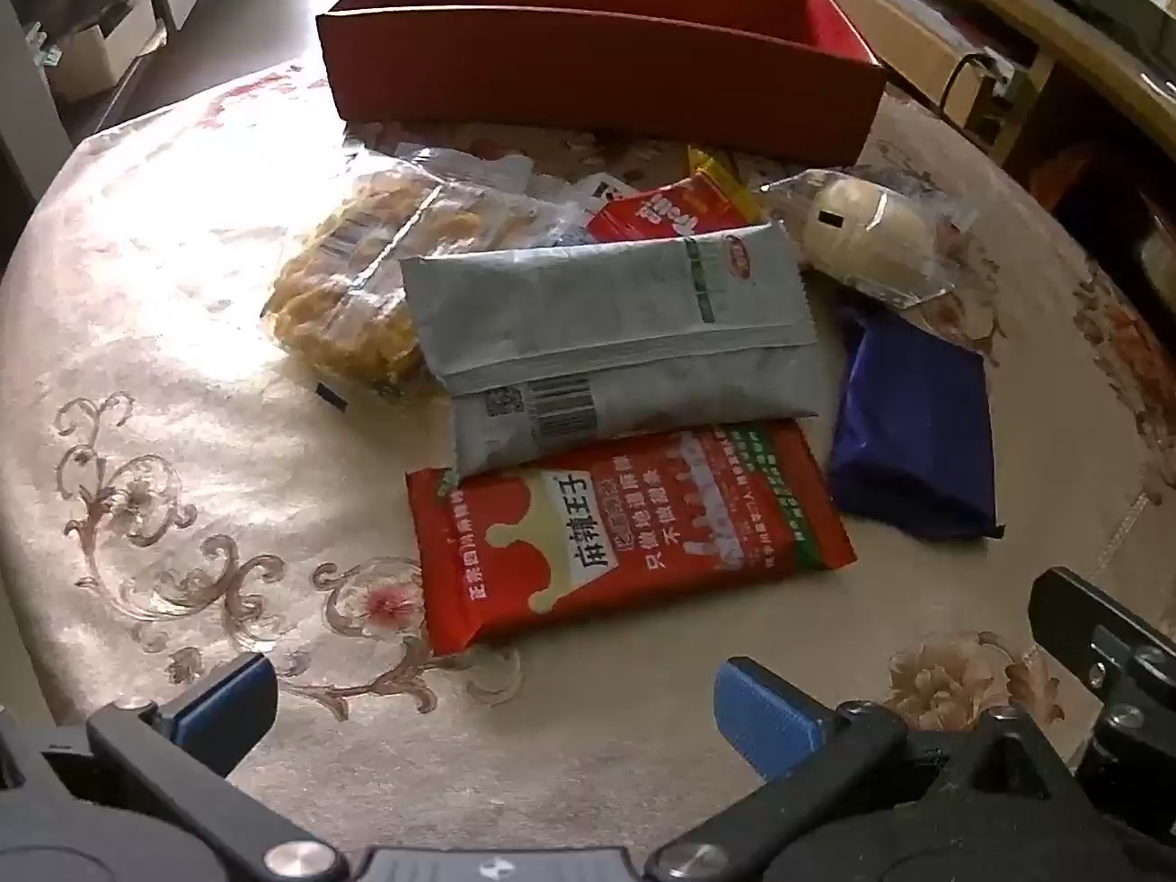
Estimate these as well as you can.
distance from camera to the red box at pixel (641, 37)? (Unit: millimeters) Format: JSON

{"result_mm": 248}

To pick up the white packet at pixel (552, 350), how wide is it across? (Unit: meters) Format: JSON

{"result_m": 0.060}

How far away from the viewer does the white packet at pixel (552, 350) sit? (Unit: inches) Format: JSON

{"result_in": 7.7}

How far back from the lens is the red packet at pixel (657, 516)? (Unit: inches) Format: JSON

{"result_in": 7.7}

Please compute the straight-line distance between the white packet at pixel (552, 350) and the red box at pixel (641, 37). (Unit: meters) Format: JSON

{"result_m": 0.184}

